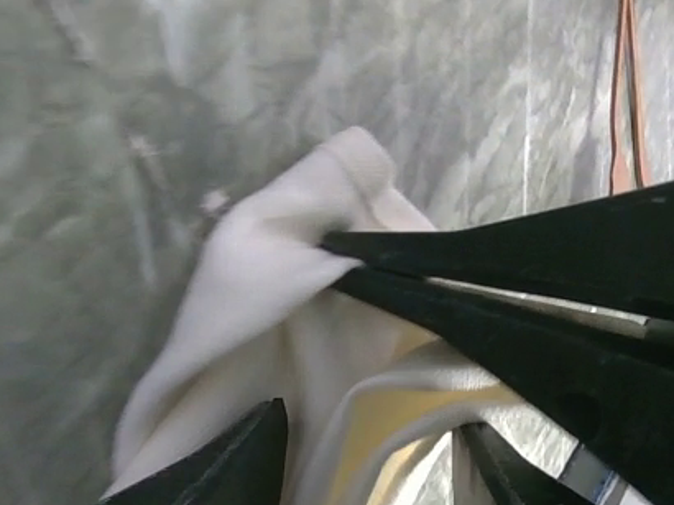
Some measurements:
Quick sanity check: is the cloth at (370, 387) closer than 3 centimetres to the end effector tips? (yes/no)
Yes
